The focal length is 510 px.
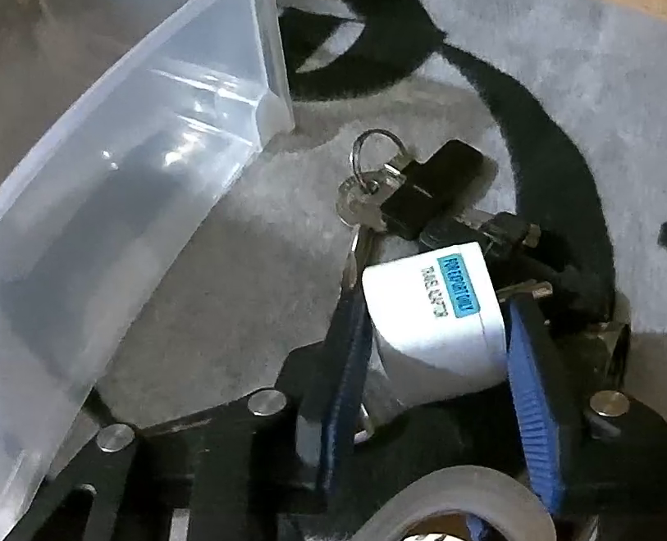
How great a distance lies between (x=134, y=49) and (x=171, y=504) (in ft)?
0.325

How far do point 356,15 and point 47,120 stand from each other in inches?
6.33

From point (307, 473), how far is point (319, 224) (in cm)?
10.6

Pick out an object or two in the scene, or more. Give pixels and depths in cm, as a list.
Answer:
- white plug adapter [433,318]: 11.1 cm

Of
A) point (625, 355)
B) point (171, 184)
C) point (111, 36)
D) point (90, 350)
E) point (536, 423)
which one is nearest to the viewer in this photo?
point (536, 423)

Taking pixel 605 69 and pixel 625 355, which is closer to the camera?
pixel 625 355

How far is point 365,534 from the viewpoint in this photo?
0.096 m

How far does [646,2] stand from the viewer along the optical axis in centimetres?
23.4

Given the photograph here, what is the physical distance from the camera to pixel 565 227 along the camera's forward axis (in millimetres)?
157

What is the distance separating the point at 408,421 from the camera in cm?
13.6

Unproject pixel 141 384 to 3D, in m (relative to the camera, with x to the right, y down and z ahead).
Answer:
(-0.061, 0.037, 0.148)

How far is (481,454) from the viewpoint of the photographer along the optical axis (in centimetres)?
12.9

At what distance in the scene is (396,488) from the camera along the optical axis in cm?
12.7

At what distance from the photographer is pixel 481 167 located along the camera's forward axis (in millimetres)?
172

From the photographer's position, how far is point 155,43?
0.111 metres

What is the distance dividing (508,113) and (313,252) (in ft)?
0.311

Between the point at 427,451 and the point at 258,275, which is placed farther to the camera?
the point at 258,275

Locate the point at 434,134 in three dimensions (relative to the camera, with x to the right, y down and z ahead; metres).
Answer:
(0.037, -0.051, 0.183)
